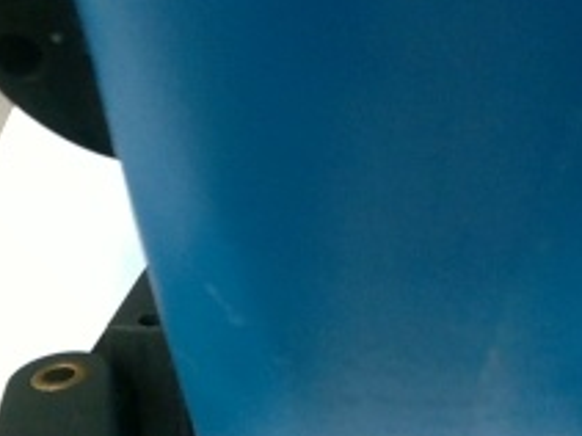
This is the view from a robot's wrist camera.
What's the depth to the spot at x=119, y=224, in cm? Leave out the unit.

34.8

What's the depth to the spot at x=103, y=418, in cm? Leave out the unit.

6.5

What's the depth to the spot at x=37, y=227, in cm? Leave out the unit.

34.5

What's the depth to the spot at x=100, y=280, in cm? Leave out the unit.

31.9

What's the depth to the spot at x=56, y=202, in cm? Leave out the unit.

35.9

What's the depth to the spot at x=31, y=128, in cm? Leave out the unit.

40.7

